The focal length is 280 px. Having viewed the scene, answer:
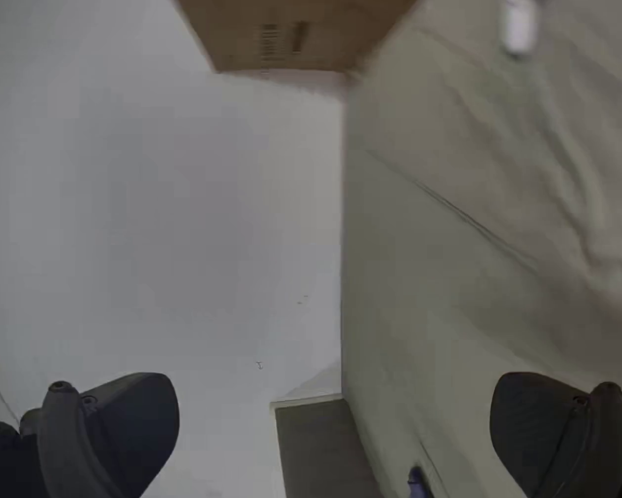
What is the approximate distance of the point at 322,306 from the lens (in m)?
1.211

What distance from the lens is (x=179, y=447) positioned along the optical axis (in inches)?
53.90

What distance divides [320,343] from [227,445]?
0.963 m

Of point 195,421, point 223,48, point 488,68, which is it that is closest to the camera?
point 488,68

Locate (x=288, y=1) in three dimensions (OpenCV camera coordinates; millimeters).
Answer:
(-58, -518, 438)

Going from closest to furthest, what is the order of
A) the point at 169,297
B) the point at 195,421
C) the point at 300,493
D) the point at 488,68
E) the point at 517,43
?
the point at 517,43 < the point at 488,68 < the point at 300,493 < the point at 169,297 < the point at 195,421

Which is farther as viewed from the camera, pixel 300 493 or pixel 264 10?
pixel 300 493

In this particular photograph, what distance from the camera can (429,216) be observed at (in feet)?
1.523

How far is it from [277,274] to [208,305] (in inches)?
12.97

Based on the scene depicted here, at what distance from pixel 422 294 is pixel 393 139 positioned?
34.6cm

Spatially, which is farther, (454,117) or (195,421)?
(195,421)

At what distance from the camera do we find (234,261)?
3.618 ft

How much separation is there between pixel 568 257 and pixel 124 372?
168.8 centimetres

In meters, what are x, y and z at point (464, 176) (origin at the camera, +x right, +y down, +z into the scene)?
(0.221, -0.106, 0.357)

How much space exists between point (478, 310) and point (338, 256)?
2.695 ft

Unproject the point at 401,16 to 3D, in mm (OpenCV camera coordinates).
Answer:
(188, -510, 452)

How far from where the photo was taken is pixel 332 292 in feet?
3.926

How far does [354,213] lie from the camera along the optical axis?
3.117ft

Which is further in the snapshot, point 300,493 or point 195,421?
point 195,421

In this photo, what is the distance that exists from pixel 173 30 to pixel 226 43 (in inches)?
15.85

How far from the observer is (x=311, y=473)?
2.979 feet

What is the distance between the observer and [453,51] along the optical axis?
32.7cm

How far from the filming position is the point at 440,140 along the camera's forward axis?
40.6 centimetres
